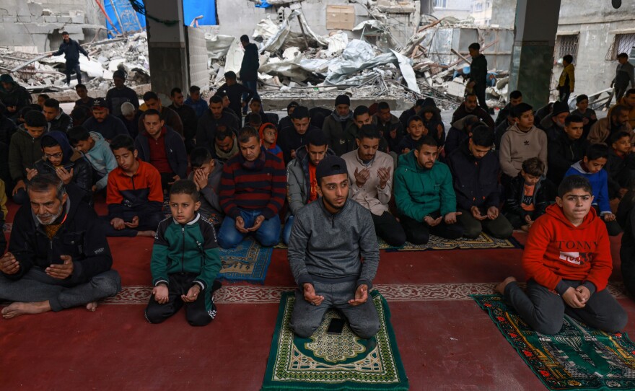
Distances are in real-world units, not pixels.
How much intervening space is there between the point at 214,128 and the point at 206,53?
7.19 m

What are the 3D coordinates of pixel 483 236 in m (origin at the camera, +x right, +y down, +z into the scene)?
(1.61, 0.40, 4.77)

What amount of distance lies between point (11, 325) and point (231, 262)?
160 cm

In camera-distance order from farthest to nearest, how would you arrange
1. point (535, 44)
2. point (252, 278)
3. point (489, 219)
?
1. point (535, 44)
2. point (489, 219)
3. point (252, 278)

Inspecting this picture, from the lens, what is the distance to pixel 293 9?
2009 cm

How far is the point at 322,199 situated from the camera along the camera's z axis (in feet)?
10.4

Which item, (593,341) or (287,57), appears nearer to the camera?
(593,341)

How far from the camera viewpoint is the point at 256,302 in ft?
11.6

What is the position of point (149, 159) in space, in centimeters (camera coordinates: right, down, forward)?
(-195, -42, 569)

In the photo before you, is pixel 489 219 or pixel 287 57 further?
pixel 287 57

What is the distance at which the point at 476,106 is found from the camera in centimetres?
716

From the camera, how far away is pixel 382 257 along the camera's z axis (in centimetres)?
431

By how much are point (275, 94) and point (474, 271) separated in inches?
444

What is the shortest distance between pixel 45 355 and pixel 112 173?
7.13 feet

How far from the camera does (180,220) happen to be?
3230 millimetres

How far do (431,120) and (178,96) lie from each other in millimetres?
3862

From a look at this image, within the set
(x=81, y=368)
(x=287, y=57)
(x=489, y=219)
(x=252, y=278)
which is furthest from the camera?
(x=287, y=57)

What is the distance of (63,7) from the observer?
66.7ft

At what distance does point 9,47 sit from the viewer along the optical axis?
59.7 ft

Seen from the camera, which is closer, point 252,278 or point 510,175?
point 252,278

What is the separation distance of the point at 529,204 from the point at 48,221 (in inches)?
168

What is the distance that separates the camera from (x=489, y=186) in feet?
16.1

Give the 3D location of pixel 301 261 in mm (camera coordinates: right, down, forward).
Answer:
(-100, 424, 3160)
